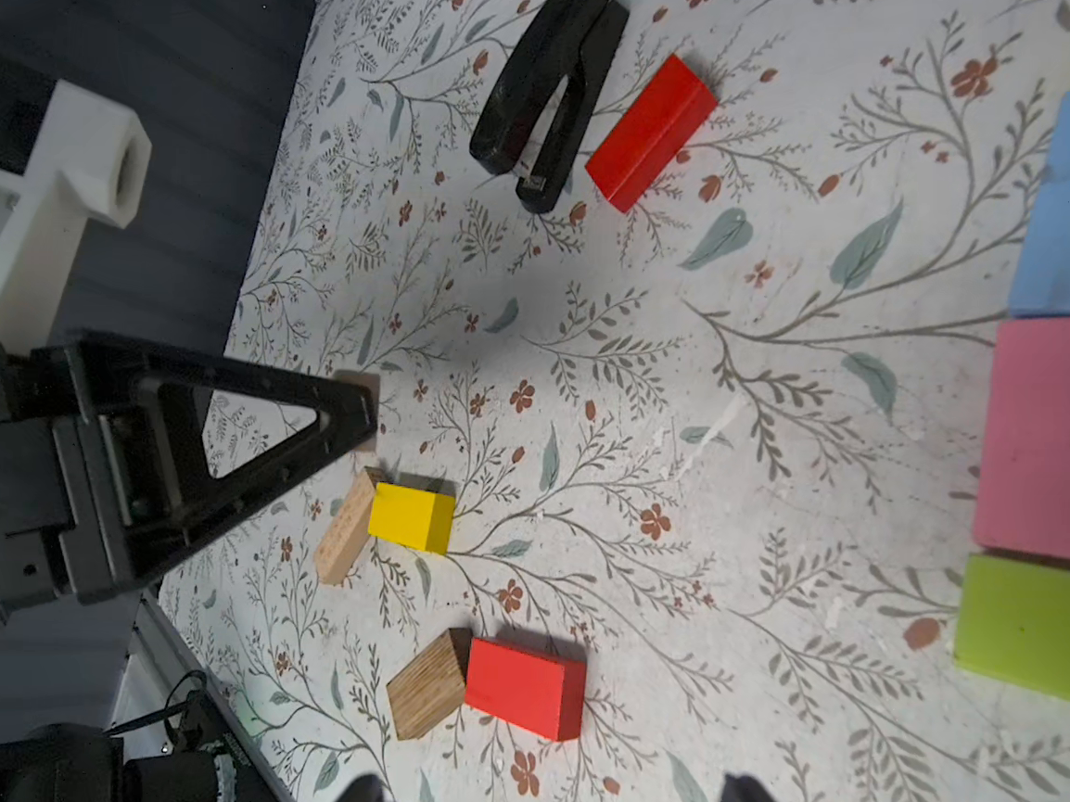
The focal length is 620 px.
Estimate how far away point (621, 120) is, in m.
0.295
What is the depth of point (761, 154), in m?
0.259
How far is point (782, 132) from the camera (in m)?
0.254
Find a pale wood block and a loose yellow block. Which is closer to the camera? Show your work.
Pale wood block: pixel (344, 530), depth ≈ 39.4 cm
Loose yellow block: pixel (412, 516), depth ≈ 34.9 cm
Depths: 34.9 < 39.4
Answer: loose yellow block
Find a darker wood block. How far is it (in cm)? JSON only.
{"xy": [426, 683], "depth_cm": 31.5}
